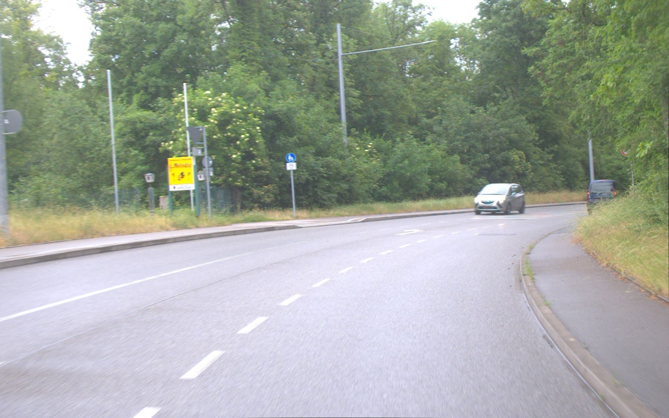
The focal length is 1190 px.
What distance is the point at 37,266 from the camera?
21.5 meters

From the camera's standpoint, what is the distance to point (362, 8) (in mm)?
79305

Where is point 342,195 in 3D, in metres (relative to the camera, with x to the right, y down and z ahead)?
(0.50, -0.47, 60.31)

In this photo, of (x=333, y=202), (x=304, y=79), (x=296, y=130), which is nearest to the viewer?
(x=296, y=130)

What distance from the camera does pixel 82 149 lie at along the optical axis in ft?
196

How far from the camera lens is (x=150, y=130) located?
54856mm

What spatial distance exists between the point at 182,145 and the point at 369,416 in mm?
45964

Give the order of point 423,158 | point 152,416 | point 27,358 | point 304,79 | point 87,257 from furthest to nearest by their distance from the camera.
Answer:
1. point 423,158
2. point 304,79
3. point 87,257
4. point 27,358
5. point 152,416

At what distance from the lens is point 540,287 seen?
17.1 m

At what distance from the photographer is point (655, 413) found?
7.49m

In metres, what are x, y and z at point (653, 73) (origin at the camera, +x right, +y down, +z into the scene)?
(5.13, -2.09, 19.05)

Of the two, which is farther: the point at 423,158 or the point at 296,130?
the point at 423,158

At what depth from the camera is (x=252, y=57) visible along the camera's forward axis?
6239cm

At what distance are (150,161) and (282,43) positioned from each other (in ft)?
47.6

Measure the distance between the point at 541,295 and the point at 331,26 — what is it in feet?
209

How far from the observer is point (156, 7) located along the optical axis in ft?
232

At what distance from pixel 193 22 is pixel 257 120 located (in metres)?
12.2

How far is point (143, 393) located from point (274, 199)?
4572cm

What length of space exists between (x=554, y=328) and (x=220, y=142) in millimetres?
41537

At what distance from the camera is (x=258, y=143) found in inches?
2102

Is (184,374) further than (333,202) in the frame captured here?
No

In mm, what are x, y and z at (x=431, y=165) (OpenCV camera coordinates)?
(6424, -2506, 77549)

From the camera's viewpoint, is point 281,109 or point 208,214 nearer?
point 208,214
